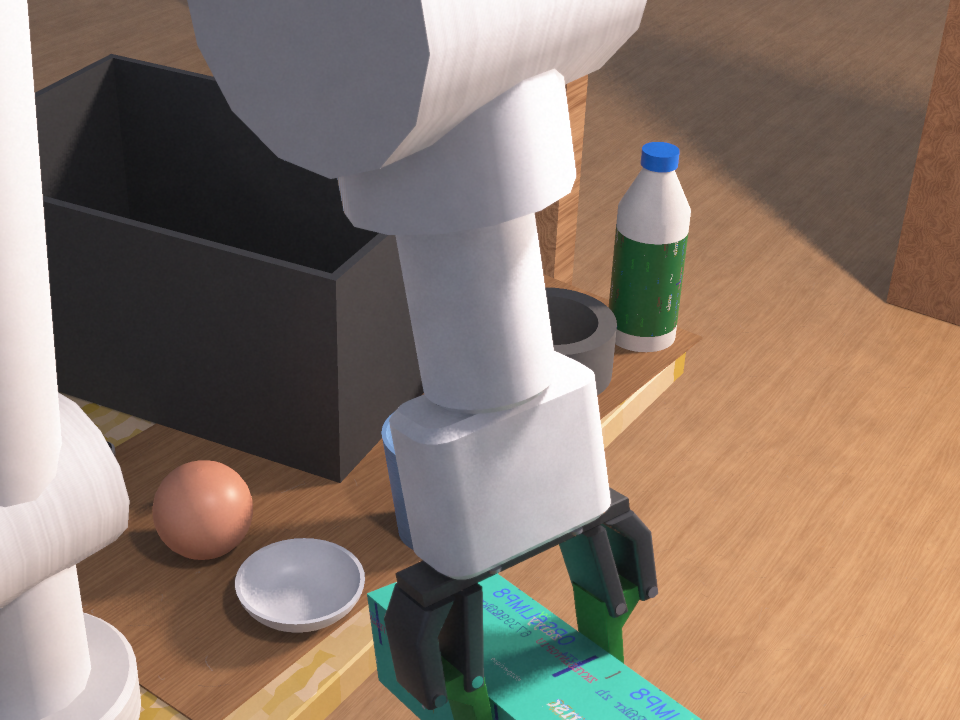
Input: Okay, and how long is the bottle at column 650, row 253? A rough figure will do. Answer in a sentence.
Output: It comes to about 18cm.
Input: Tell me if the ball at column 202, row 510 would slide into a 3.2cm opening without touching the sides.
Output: no
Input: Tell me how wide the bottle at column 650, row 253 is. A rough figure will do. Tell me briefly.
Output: 6cm, roughly.
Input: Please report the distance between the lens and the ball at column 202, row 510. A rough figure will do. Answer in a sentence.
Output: I'd say 96cm.
